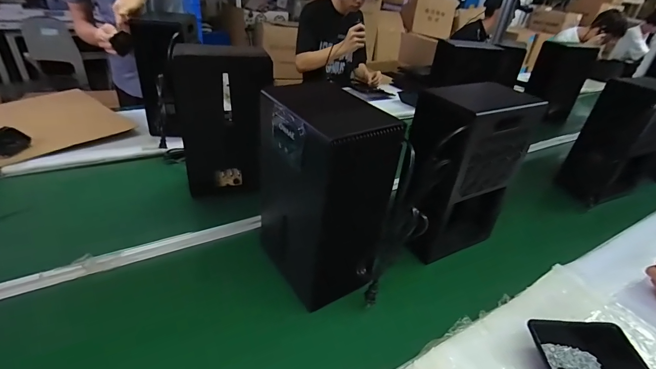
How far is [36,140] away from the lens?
957 millimetres

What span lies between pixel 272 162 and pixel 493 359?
18.93 inches

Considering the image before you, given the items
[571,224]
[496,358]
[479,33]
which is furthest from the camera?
[479,33]

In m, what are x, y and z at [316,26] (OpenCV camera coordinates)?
(-0.056, -0.794, 1.714)

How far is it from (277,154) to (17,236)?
0.671 meters

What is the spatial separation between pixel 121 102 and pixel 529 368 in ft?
5.118

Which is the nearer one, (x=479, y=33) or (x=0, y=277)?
(x=0, y=277)

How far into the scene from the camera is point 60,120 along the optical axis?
1.049 meters

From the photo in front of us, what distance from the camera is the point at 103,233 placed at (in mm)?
907

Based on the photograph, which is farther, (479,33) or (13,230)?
(479,33)

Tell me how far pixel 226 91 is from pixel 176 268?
0.410 metres

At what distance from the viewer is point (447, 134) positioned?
589 millimetres

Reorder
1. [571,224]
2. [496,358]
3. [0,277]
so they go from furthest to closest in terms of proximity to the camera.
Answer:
[571,224], [0,277], [496,358]

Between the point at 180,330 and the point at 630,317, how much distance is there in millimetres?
886

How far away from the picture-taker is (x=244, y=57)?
0.728 metres

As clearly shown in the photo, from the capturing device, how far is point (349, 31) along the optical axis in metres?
1.574

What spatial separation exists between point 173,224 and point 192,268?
27.5 centimetres

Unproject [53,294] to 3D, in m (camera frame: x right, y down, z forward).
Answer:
(-0.493, 0.197, 0.614)

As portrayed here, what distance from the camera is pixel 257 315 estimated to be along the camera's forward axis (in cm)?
78.5

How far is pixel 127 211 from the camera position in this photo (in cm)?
93.5

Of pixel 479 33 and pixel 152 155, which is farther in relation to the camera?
pixel 479 33

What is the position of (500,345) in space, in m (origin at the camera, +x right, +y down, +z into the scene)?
(0.287, 0.268, 0.567)

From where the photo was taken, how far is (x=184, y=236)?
728mm
